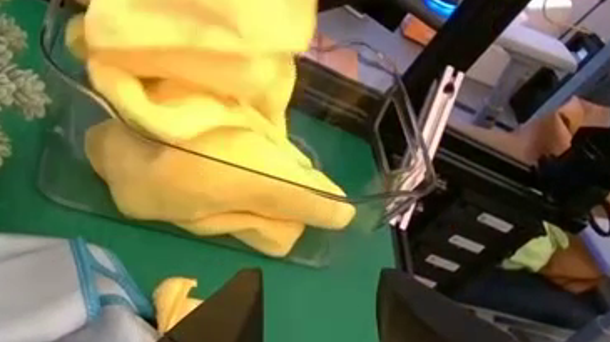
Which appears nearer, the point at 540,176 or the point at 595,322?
the point at 540,176

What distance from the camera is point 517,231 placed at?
640 mm

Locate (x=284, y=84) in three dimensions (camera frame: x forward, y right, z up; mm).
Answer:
(352, -14, 56)

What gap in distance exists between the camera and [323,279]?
1.320 feet

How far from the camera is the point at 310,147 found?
19.75 inches

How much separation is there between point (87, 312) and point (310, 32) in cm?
20.8

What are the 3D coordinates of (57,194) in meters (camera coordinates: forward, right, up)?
(0.330, -0.157, -0.015)

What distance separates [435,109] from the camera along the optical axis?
50.3cm

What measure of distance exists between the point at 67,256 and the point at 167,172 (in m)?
0.074

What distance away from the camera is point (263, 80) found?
1.085ft

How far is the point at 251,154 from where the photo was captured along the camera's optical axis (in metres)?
0.329

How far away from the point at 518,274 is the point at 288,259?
781 mm

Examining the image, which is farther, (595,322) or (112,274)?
(595,322)

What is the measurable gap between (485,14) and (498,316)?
2.379ft

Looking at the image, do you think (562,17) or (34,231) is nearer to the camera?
(34,231)

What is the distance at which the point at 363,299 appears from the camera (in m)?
0.410

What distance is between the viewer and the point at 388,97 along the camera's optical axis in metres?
0.541

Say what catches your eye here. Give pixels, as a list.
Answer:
- tray [386, 184]
